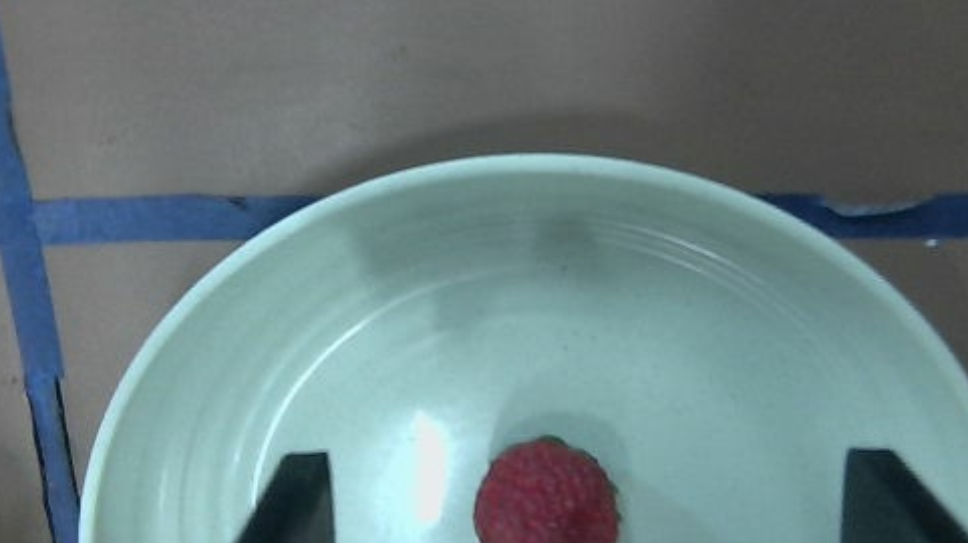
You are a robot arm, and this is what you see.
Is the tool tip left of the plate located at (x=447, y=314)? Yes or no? no
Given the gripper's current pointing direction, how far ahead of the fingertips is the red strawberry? approximately 3.4 cm
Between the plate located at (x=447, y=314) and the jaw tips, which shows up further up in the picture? the plate located at (x=447, y=314)
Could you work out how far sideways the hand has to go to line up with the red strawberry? left 0.7 cm
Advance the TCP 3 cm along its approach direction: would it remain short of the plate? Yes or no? yes
